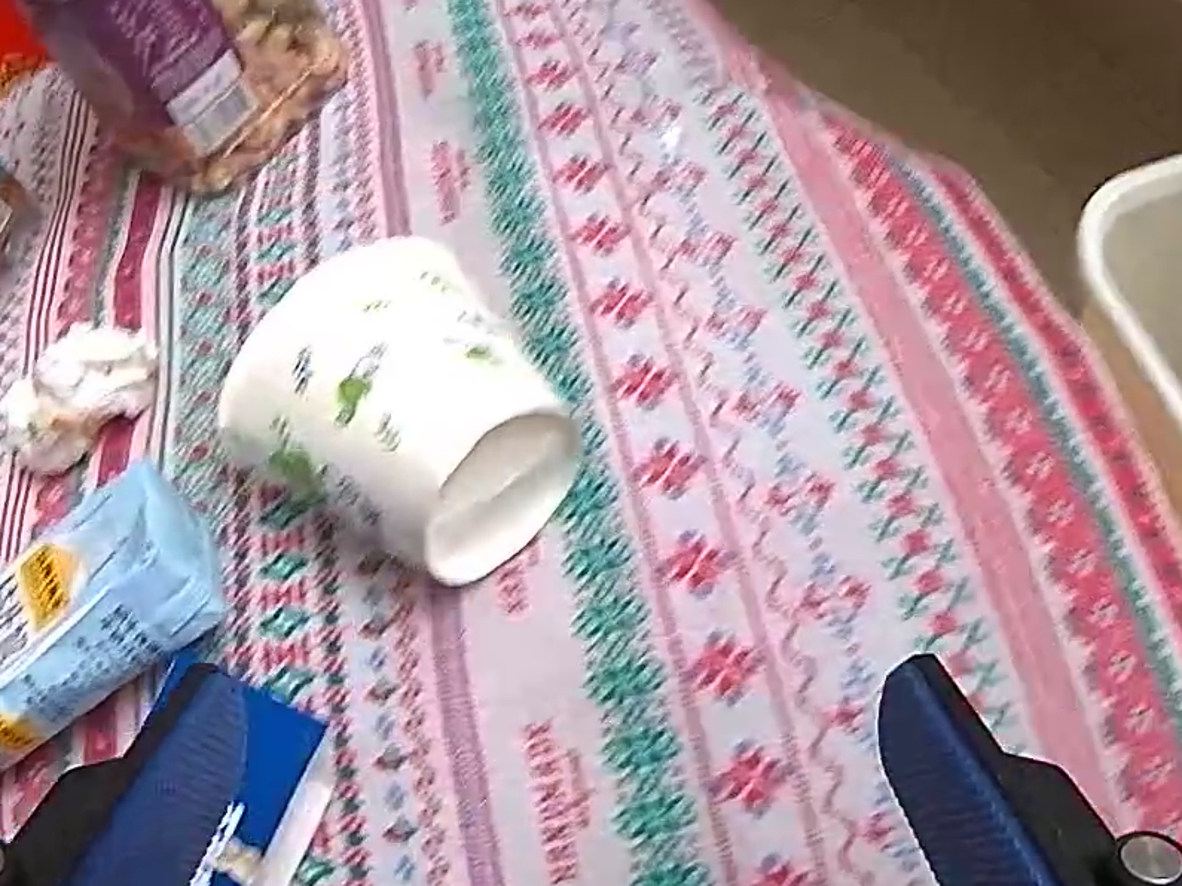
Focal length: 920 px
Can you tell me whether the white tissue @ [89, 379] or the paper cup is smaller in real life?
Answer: the white tissue
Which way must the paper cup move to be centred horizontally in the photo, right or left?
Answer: right
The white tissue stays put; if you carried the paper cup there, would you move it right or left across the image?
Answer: left
